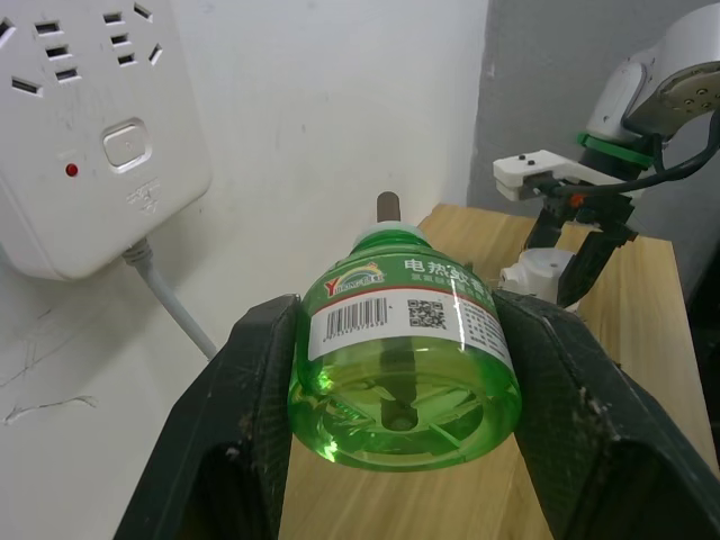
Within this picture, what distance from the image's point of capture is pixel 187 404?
6.3 centimetres

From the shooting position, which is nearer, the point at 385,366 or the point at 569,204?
the point at 385,366

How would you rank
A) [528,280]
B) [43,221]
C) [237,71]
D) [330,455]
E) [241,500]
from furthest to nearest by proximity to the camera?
1. [528,280]
2. [237,71]
3. [43,221]
4. [330,455]
5. [241,500]

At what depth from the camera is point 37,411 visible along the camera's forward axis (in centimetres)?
17.7

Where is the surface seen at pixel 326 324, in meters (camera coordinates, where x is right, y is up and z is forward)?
(-0.006, -0.010, 0.079)

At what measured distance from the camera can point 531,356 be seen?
2.93 inches

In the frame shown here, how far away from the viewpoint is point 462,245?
52.1 centimetres

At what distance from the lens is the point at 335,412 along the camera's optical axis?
0.078 metres

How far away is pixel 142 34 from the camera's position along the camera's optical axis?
0.159 meters

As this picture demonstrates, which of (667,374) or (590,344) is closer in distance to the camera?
(590,344)

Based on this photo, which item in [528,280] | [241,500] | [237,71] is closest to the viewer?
[241,500]

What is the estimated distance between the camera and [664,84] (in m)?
0.272

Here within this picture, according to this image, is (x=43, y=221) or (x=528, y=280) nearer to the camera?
(x=43, y=221)

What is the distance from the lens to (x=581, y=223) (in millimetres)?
324

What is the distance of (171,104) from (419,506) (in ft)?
0.770

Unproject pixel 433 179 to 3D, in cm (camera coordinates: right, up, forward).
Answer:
(10.1, 12.1, 58.8)

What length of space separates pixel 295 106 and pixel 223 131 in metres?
0.072

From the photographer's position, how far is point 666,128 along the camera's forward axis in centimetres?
29.6

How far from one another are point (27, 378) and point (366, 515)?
0.577 ft

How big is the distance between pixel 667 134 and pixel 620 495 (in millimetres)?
327

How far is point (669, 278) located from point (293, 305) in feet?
1.530

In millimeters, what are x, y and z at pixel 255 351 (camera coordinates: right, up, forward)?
(-16, -13, 70)

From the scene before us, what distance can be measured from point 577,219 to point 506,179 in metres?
0.060
